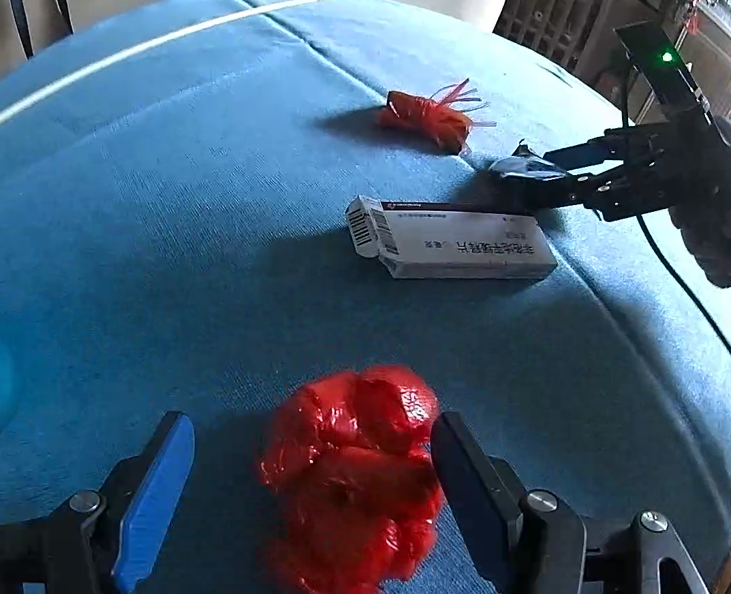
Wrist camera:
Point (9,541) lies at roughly fifty millimetres from the camera.
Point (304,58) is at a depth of three hundred fifty-two millimetres.
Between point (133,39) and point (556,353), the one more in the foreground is point (556,353).
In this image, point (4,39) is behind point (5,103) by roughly ninety-one millimetres.
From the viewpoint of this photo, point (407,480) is one hundred ten millimetres away.
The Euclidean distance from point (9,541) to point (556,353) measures two hundred thirty-four millimetres.
